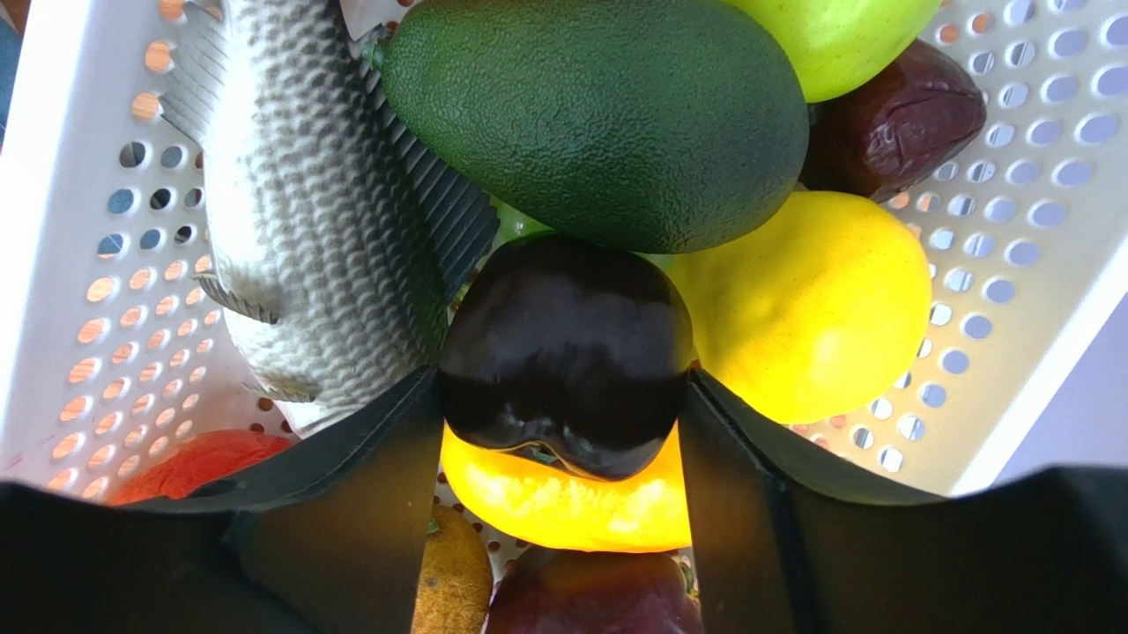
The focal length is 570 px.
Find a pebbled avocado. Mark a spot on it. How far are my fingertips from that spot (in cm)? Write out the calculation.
Where the fingertips would meet: pixel (554, 380), depth: about 14.9 cm
Pebbled avocado: pixel (596, 119), depth: about 10.9 cm
Forward = object depth - fingertip depth = 10.9 - 14.9 = -4.0 cm
Right of the fingertips: about 0.8 cm
Down from the fingertips: about -5.5 cm
Total distance = sqrt(forward^2 + right^2 + down^2) = sqrt((-4.0)^2 + 0.8^2 + (-5.5)^2) = 6.8 cm
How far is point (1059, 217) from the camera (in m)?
0.150
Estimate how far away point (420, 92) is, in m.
0.120
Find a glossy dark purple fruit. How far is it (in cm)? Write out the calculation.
Pixel: (563, 343)
Opposite edges: (453, 321), (685, 387)
Span in pixels = sqrt((685 - 453)^2 + (387 - 321)^2) = 241 px
Actual span: about 5.5 cm
Distance = focal length * actual span / span in pixels = 570 * 5.5 / 241 = 13.0 cm
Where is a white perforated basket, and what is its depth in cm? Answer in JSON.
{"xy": [79, 264], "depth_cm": 12.6}
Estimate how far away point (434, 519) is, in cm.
21.1
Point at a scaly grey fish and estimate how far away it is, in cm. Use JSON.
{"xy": [305, 238], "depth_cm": 13.7}
